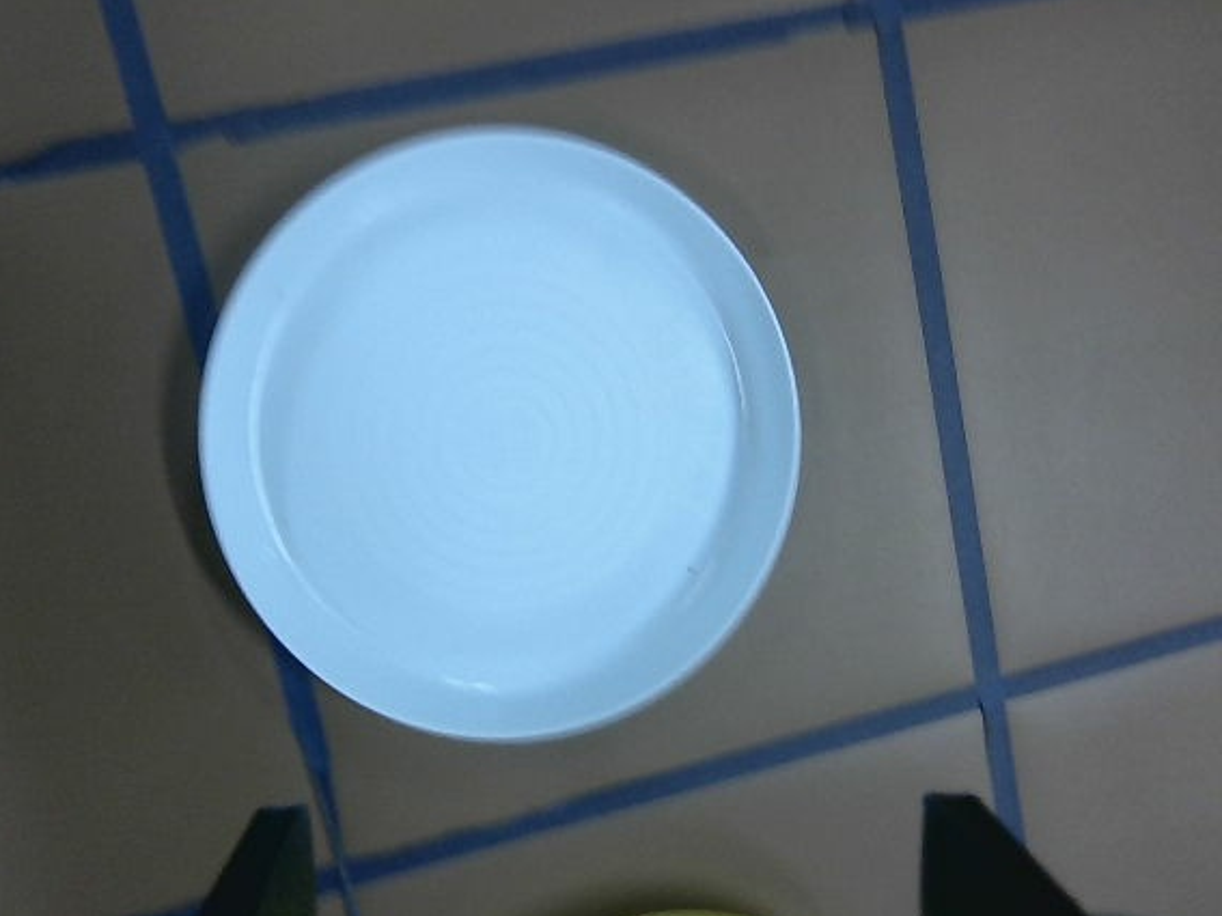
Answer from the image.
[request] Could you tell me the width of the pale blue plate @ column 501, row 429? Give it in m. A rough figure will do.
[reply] Somewhere near 0.20m.
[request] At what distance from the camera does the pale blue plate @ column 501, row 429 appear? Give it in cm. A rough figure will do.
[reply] Roughly 33cm.
